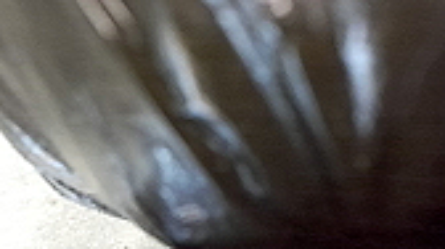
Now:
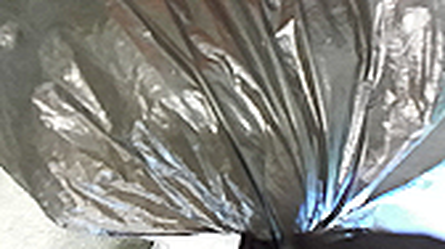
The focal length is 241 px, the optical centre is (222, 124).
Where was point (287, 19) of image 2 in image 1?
out of view
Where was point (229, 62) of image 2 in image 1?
out of view
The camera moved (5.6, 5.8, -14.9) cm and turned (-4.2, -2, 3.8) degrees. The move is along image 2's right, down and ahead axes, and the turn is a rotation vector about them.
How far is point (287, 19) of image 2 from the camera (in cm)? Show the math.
Same point in image 1: out of view, so can't triangulate
Depth ≈ 11.8 cm
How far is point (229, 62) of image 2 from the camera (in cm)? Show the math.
Same point in image 1: out of view, so can't triangulate
Depth ≈ 12.1 cm
